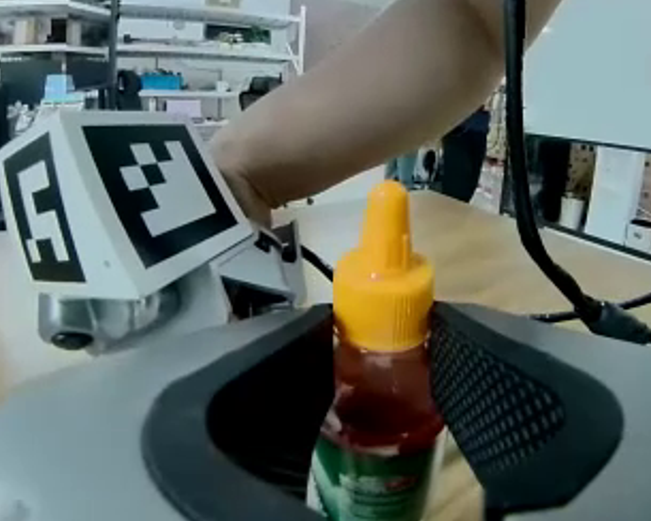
What's the camera's distance to pixel <645, 48>? (in millimeters) No need to be exact. Number only.
Answer:
722
What's the camera depth reading for the bottle located at <387, 370>? (in millimeters) No need to be exact. Number only.
Answer:
106
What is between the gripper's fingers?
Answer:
A bottle of red sauce is between the gripper's two black fingers.
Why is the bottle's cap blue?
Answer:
The bottle's cap isn't blue; it is yellow-orange.
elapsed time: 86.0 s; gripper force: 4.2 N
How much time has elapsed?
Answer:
The elapsed time is 86.0 s.
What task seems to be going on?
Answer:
A gripper seems to be grasping a sauce bottle at a table.
please estimate depth for pixel <385, 400>
(in millimeters) No need to be exact. Number only.
Answer:
110
